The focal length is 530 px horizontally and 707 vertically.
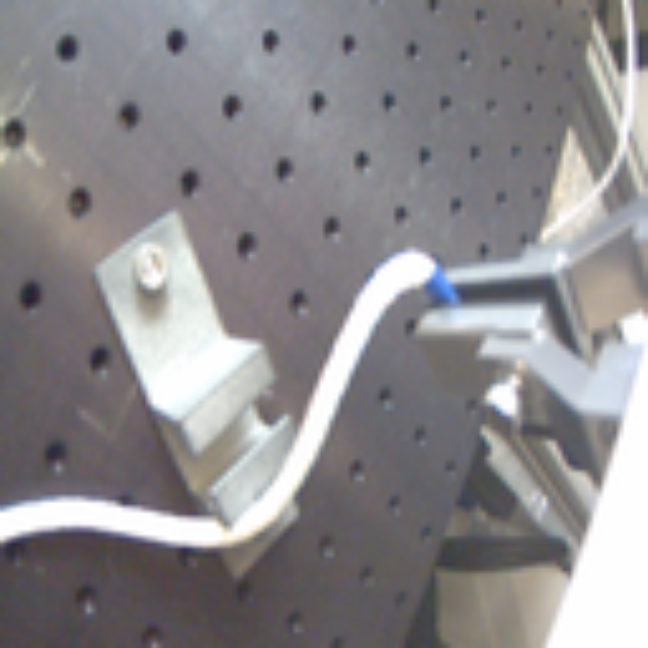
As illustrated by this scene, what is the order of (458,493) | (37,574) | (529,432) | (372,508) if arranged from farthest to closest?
(529,432), (458,493), (372,508), (37,574)

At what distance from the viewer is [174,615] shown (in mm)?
160

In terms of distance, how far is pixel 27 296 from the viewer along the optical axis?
0.470 feet

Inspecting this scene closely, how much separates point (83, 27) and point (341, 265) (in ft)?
0.36

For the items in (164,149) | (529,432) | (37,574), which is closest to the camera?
(37,574)

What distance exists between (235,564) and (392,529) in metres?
0.07

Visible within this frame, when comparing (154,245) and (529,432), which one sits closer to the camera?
(154,245)

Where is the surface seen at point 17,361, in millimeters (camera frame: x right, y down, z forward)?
(-86, 7, 131)

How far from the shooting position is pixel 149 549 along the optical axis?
6.10 inches

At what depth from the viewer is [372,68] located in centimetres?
20.2

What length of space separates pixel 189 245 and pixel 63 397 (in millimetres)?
52

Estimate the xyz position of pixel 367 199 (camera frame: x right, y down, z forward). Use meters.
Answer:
(0.015, -0.037, 0.202)

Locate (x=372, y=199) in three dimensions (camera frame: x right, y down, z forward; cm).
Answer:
(1.7, -3.7, 20.3)

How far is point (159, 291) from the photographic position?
152mm

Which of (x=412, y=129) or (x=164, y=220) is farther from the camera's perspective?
(x=412, y=129)

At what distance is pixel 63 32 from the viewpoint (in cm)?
13.4

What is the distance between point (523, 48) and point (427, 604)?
2.740 ft

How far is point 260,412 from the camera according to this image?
178 mm

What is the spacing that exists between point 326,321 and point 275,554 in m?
0.07

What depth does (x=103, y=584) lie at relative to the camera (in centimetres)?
14.6

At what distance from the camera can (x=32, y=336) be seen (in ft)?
0.44

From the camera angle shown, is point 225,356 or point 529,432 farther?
point 529,432

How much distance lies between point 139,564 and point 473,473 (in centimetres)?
28.2
